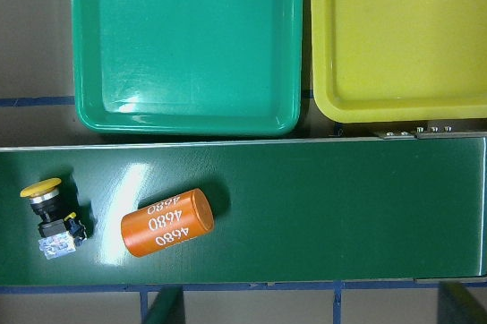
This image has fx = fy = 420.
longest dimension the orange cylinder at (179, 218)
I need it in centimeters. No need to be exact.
9 centimeters.
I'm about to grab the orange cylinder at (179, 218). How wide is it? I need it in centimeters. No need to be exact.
5 centimeters.
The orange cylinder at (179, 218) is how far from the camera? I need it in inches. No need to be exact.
16 inches.
